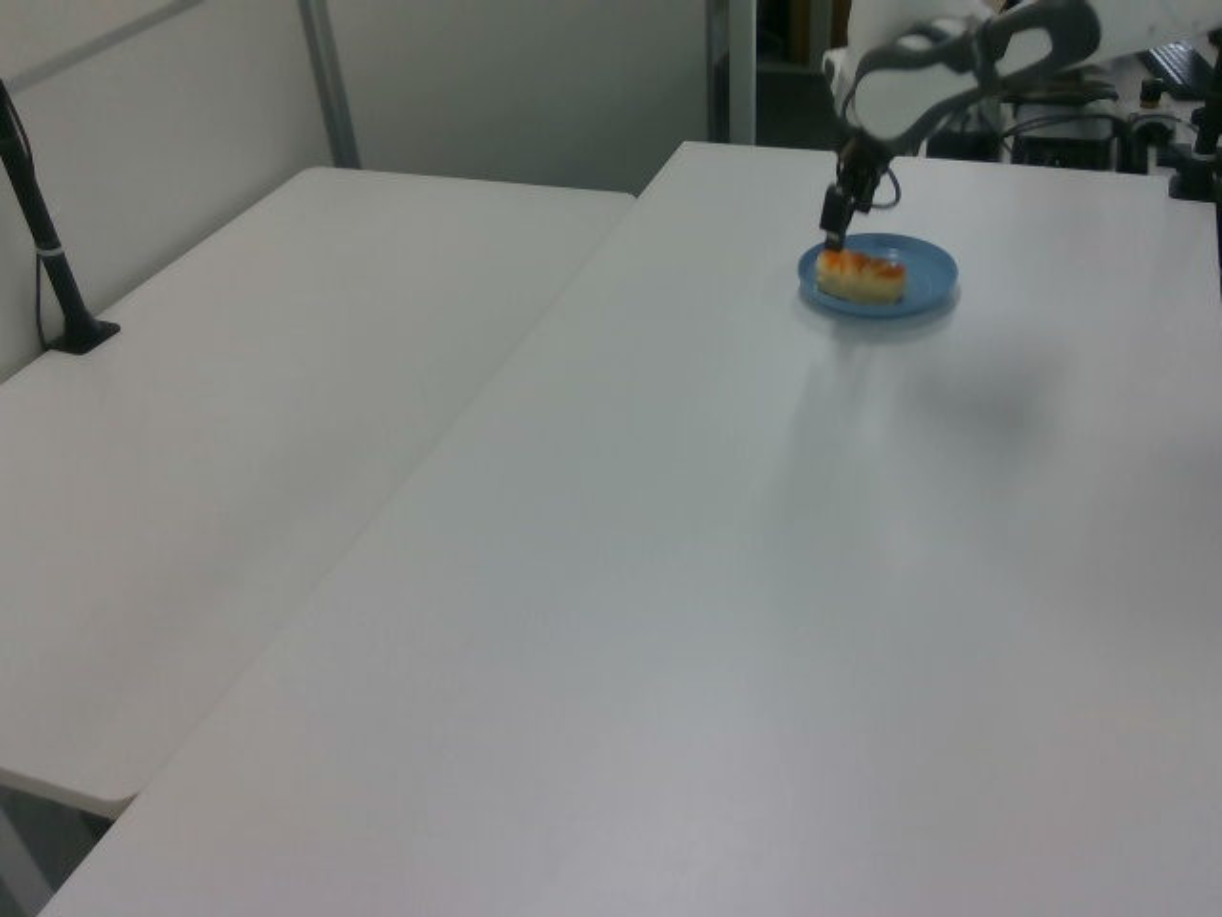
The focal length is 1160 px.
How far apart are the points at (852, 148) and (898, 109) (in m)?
0.198
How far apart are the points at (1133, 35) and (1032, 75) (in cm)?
8.3
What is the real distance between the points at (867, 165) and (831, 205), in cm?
5.9
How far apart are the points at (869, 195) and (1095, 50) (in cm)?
46.0
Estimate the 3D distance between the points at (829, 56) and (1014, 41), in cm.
33.6
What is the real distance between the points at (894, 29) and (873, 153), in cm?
15.6
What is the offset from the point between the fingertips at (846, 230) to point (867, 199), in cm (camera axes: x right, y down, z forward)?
2.6, -3.8, 0.1
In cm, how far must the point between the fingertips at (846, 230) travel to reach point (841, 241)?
4.7
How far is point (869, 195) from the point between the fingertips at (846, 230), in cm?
4.9
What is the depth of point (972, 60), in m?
1.030
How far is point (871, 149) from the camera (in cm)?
129.0
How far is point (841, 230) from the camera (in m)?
1.345
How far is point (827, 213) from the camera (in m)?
1.337
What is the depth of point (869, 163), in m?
1.304
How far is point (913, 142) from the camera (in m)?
1.124
